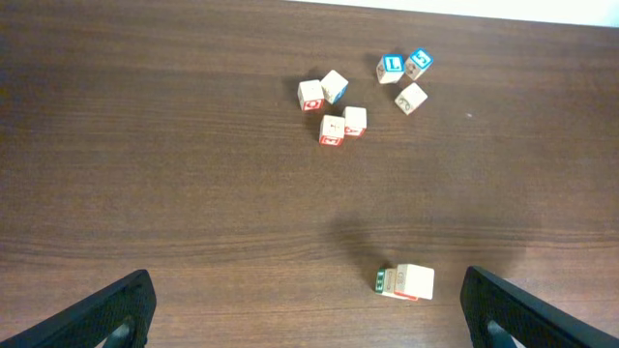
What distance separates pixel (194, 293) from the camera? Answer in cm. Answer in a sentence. From the viewpoint of this photo, pixel (194, 293) is 37.7 centimetres away.
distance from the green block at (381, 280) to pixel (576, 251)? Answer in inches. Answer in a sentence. The green block at (381, 280) and pixel (576, 251) sit about 12.4 inches from each other.
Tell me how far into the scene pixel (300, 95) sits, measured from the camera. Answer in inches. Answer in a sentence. Seen from the camera, pixel (300, 95) lies at a depth of 18.0 inches.
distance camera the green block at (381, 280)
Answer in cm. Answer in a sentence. The distance between the lens and the green block at (381, 280) is 40.0 centimetres.
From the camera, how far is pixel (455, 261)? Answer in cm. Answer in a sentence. Pixel (455, 261) is at a depth of 43.5 centimetres.
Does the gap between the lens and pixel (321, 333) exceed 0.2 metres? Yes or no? yes
